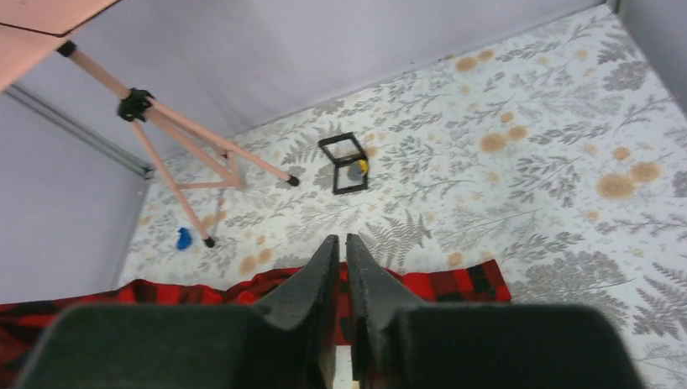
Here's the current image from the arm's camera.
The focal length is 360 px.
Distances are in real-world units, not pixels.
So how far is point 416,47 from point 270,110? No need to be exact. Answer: 371 millimeters
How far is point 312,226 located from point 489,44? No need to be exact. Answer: 493 millimeters
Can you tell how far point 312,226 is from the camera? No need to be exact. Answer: 678 millimeters
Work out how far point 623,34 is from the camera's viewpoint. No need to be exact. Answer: 592 millimeters
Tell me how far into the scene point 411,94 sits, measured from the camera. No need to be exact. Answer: 735 millimeters
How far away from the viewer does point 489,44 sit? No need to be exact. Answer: 709 millimeters
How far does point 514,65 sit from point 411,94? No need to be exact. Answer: 194 millimeters
